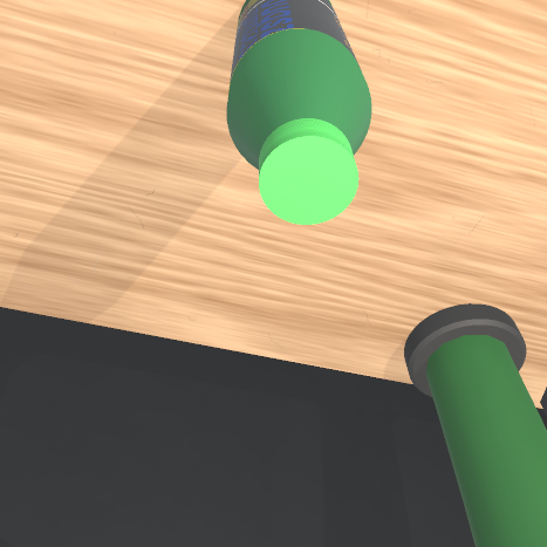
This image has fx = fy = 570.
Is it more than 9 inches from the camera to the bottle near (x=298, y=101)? No.
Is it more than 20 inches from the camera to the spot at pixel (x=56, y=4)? No.
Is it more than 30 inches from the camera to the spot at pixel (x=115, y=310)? No.
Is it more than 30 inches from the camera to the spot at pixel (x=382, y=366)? No.
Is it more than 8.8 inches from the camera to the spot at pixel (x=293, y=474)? Yes.
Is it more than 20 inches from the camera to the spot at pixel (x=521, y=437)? No.
